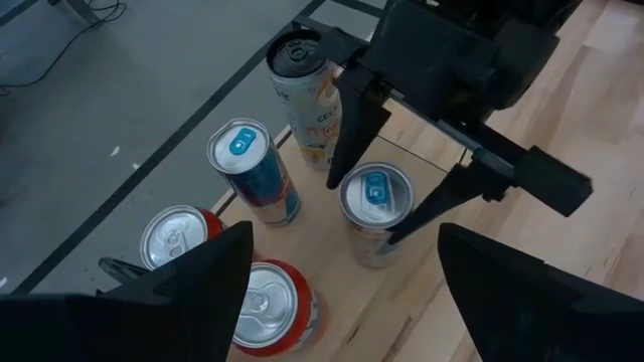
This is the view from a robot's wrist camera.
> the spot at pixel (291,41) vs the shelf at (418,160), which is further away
The shelf at (418,160).
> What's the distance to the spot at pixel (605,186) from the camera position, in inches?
Roughly 15.1 in.
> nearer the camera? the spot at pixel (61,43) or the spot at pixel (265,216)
The spot at pixel (265,216).
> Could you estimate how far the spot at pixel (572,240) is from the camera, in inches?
Roughly 14.2 in.
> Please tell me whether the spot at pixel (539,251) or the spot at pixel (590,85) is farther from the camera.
The spot at pixel (590,85).
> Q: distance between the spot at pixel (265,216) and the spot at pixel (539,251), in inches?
Roughly 12.0 in.
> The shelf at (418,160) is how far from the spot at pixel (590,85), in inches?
Roughly 11.3 in.
